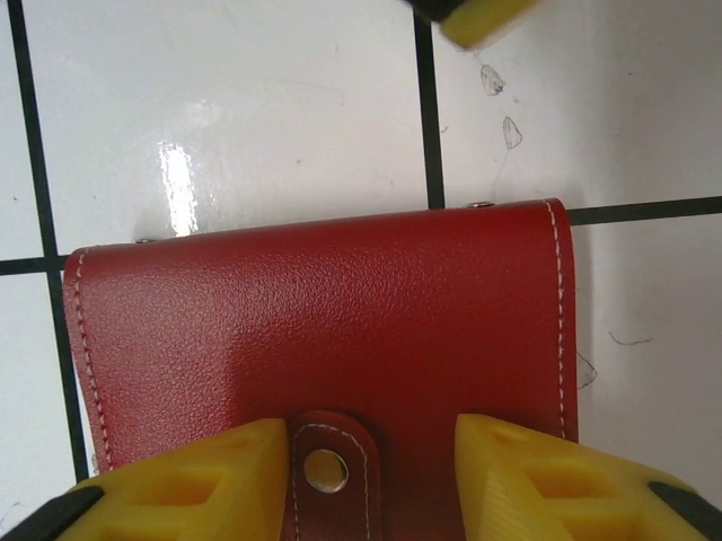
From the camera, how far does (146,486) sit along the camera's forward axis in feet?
0.215

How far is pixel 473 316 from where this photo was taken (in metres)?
0.088

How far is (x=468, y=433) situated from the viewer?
0.081 meters

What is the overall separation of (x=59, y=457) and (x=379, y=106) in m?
0.126

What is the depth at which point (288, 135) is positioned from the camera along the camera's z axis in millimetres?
108

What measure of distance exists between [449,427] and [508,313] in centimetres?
2.6

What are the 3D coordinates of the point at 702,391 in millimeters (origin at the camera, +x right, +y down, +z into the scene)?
(81, 28, 105)

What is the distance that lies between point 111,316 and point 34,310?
43mm

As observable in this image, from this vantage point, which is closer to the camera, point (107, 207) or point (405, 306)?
point (405, 306)

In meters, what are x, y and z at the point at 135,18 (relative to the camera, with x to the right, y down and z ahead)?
(-0.055, -0.063, 0.109)

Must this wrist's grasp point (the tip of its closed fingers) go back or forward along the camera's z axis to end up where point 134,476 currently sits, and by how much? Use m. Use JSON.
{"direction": "back", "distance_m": 0.026}

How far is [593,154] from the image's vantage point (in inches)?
4.03

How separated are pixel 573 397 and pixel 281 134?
8.7cm

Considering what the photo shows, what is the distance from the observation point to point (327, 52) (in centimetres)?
10.5

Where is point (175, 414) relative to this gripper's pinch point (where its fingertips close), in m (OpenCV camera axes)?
(-0.041, -0.005, 0.001)

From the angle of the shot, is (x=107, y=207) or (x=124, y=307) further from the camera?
(x=107, y=207)

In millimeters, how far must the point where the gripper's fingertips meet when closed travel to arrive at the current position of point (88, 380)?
62

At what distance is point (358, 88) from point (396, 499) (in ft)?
0.304

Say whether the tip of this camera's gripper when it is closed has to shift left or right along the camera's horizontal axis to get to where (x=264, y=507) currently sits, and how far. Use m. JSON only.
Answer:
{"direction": "left", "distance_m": 0.018}

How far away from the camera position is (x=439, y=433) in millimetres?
90

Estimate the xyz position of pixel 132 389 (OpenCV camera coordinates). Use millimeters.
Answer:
(-48, 24, 94)

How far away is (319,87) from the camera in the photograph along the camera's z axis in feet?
0.349

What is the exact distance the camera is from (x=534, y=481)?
0.228 feet

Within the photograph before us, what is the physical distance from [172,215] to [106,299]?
0.094 ft
